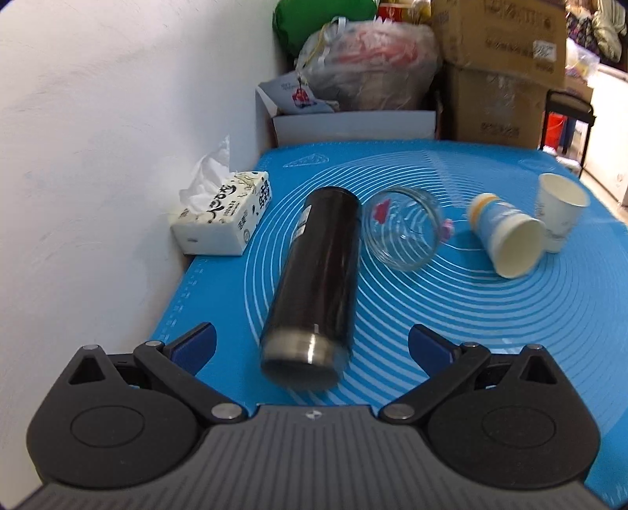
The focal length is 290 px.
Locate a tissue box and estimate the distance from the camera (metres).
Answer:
(224,215), 0.308 metres

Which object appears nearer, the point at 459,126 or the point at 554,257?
the point at 554,257

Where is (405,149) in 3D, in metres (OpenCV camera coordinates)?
(0.175, -0.213, 0.531)

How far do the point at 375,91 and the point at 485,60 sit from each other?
0.836 ft

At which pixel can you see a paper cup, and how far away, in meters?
(506, 239), 0.229 meters

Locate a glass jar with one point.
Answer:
[404,235]

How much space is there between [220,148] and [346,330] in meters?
0.287

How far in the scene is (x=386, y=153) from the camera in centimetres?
52.3

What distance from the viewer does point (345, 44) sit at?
1.777 feet

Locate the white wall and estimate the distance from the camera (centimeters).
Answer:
(98, 157), 20.1 centimeters

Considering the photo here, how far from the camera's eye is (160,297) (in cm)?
30.0

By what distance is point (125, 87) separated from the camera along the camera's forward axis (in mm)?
215

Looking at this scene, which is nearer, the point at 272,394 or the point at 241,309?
the point at 272,394

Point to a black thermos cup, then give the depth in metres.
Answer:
(314,278), 0.208 metres

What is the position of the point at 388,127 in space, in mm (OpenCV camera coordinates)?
(152, -272, 559)

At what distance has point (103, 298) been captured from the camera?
0.216 meters

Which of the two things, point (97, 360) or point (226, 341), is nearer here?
point (97, 360)

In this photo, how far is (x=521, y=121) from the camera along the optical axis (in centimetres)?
51.4

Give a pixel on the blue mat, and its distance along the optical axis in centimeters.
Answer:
(510,334), 20.7 centimeters

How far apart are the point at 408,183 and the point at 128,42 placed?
42.4cm

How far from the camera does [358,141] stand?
588 millimetres

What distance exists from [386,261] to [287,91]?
439 millimetres

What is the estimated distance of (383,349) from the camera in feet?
0.725
